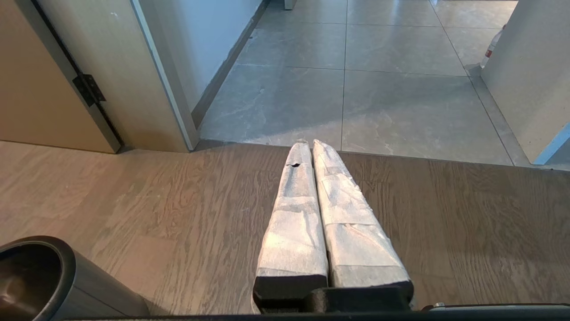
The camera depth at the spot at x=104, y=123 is 101.5 centimeters.
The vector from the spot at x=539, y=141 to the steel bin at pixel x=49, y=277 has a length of 141.9 centimeters.
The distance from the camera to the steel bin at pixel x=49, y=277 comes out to 55.0 centimeters.
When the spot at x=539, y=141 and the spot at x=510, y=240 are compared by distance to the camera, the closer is the spot at x=510, y=240.
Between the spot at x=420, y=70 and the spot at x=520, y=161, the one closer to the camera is the spot at x=520, y=161.
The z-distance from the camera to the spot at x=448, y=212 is 88.2 centimeters.
